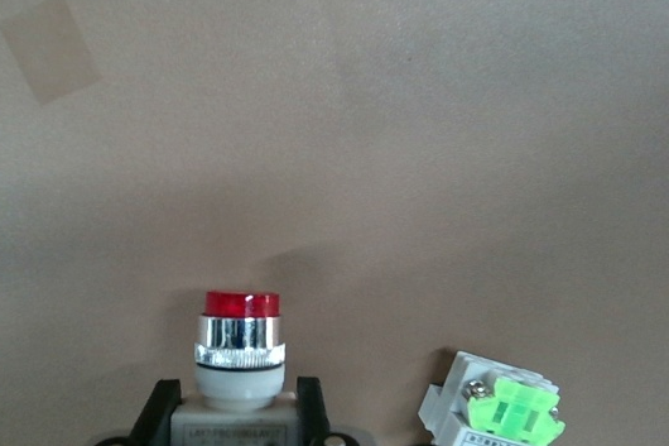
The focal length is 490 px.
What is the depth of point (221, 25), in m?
0.165
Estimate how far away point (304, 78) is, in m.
0.170
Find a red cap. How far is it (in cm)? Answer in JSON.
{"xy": [224, 303], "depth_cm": 15.1}
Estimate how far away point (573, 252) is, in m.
0.189
